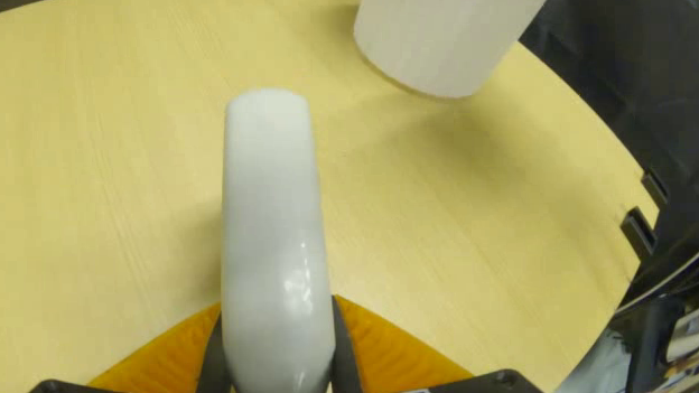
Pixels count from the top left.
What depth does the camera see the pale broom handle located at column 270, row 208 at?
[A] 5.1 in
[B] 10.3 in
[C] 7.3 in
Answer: A
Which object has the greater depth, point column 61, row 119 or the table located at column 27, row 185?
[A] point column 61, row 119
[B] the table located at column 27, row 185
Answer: A
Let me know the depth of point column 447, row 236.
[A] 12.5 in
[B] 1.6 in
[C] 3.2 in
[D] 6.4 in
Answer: A
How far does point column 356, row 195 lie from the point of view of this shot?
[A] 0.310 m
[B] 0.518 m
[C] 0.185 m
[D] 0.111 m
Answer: A
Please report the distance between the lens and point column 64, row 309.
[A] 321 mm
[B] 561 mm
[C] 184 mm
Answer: C
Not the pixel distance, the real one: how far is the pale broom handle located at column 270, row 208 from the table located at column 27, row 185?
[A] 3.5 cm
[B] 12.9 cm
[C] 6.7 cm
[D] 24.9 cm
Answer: D
